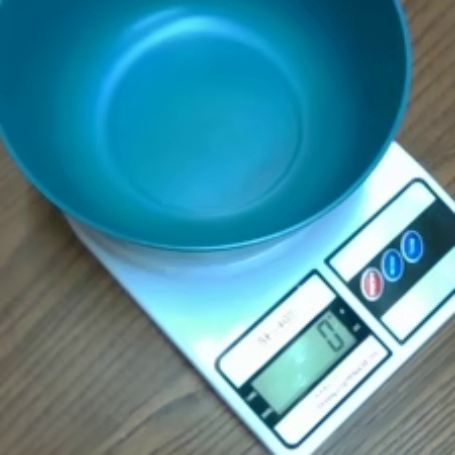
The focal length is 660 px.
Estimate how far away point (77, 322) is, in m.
0.329
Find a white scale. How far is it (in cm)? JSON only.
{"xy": [296, 316], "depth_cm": 31.2}
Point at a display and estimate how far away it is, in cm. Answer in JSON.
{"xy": [310, 356], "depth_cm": 31.0}
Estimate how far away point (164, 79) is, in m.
0.319
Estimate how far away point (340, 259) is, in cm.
32.0
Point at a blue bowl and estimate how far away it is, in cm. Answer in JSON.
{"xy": [199, 53], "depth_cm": 32.4}
